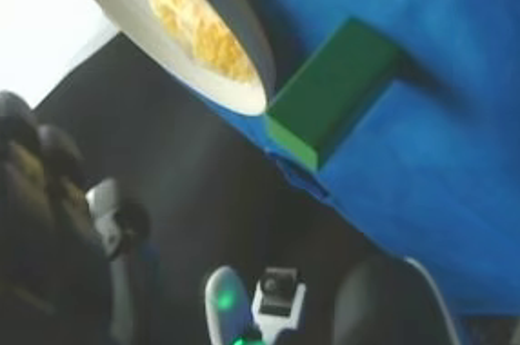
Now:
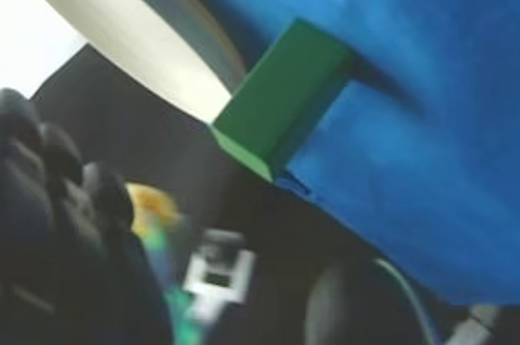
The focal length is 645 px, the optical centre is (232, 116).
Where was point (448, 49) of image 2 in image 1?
[502, 53]
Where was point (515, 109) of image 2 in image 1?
out of view
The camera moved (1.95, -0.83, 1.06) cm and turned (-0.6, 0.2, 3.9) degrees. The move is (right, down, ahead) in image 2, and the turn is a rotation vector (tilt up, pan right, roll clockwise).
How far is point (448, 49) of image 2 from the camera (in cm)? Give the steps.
Same point in image 1: (502, 53)
Lens distortion: too large to triangulate
Depth by eye ≈ 19.6 cm
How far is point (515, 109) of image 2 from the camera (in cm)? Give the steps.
Same point in image 1: out of view, so can't triangulate
Depth by eye ≈ 19.8 cm
